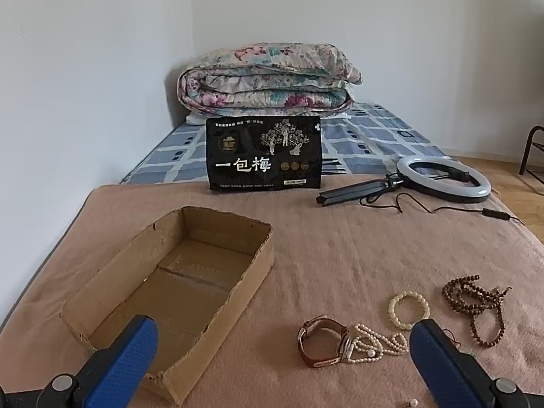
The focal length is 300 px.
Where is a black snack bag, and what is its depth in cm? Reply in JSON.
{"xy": [265, 154], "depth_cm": 60.1}
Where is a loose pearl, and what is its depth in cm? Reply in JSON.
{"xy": [412, 404], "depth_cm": 25.0}
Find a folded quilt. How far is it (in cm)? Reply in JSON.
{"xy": [266, 82], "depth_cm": 111.1}
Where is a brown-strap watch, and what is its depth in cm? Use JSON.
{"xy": [321, 348], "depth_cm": 31.8}
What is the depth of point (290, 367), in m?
0.30
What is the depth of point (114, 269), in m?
0.35
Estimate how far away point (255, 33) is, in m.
1.37
